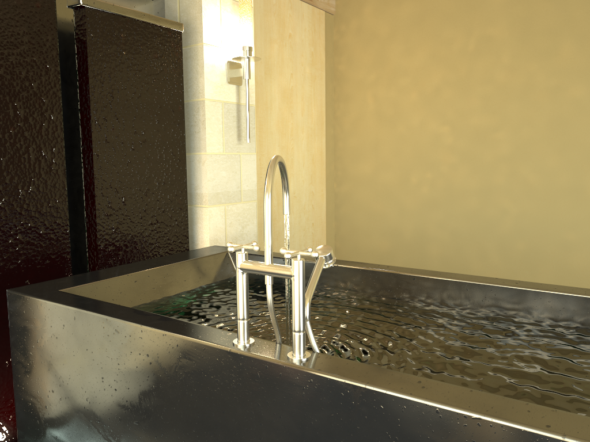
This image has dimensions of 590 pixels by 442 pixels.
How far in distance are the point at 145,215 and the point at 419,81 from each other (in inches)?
107

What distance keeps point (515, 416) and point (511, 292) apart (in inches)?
38.3

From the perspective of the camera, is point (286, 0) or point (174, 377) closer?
point (174, 377)

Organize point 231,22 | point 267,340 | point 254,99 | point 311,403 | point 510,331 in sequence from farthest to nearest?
point 254,99 > point 231,22 > point 510,331 > point 267,340 > point 311,403

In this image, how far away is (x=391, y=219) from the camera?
4583mm

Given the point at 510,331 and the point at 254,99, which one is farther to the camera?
the point at 254,99

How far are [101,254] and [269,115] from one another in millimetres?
1952

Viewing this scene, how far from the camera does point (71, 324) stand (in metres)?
1.59

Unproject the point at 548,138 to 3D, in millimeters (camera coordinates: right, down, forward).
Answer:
(1894, -555, 3812)

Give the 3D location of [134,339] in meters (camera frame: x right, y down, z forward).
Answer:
(-0.45, 0.35, 1.42)

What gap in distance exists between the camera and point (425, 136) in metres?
4.34

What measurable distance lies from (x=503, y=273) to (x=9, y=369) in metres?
3.47

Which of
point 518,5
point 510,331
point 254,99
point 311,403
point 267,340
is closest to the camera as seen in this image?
point 311,403

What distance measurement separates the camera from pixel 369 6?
451cm

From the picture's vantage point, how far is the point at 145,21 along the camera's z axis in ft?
8.42

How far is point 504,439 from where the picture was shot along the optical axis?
87 centimetres

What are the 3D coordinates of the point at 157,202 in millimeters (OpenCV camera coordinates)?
(-726, -58, 2698)

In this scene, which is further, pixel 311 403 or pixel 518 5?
pixel 518 5

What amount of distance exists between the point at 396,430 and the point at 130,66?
2156 mm

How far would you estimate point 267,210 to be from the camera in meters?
1.17

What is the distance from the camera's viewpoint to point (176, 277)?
2.20 m

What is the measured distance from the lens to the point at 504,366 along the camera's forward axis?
4.49ft

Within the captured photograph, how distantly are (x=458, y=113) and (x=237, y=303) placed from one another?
135 inches
